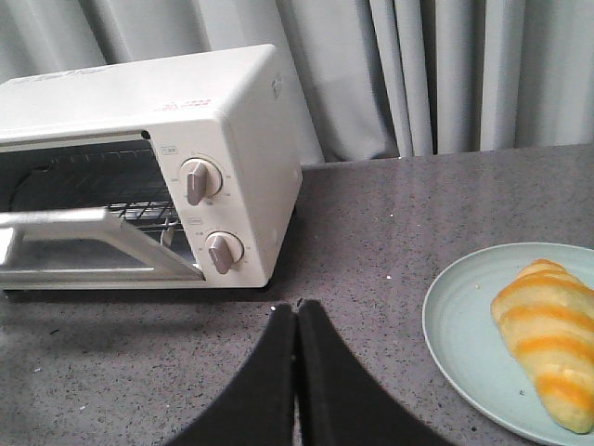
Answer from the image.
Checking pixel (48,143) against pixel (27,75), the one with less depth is pixel (48,143).
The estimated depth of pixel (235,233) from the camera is 40.4 cm.
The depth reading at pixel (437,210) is 53.8 cm.
